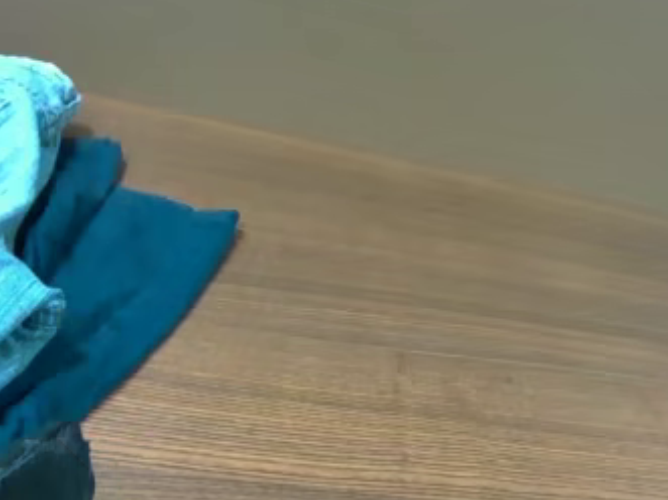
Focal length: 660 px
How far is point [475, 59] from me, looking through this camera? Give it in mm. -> 574
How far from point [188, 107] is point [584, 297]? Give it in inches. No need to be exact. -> 15
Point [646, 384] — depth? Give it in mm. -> 414
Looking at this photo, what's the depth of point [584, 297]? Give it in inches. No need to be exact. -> 19
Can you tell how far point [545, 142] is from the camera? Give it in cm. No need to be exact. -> 62
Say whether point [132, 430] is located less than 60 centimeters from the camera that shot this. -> Yep
